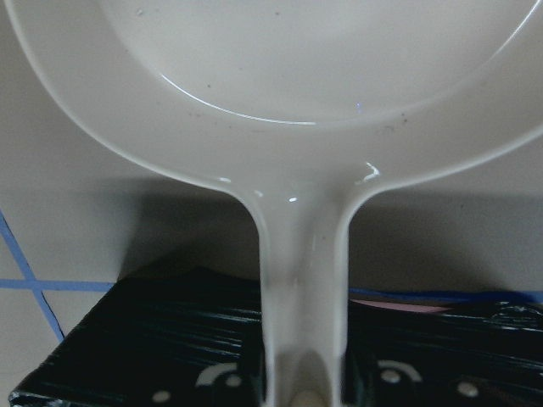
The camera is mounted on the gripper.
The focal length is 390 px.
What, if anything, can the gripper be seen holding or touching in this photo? No gripper fingers are clearly visible, so it cannot be determined what the gripper is holding or touching.
Estimate the true distance between the spot seen at (305, 281) and pixel (531, 83). I need it in cm. 12.6 centimeters
Between pixel (493, 296) and pixel (108, 100), what's the distance, in cm? 24.8 centimeters
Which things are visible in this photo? A glossy, pale object with a wide rounded part and a narrow stem, a shiny black item, and a light surface marked with thin lines are visible.
Which one is more distant from the lens: pixel (506, 139) or pixel (493, 296)? pixel (493, 296)
What's nearer the camera in this picture, the spot seen at (305, 281) or pixel (356, 257)? the spot seen at (305, 281)
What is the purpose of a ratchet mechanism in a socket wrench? It allows the handle to swing back freely while the socket turns the fastener in only one direction.
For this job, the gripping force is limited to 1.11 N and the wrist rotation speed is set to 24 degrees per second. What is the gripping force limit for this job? The gripping force is limited to 1.11 N.
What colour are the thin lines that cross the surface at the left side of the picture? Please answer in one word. Blue
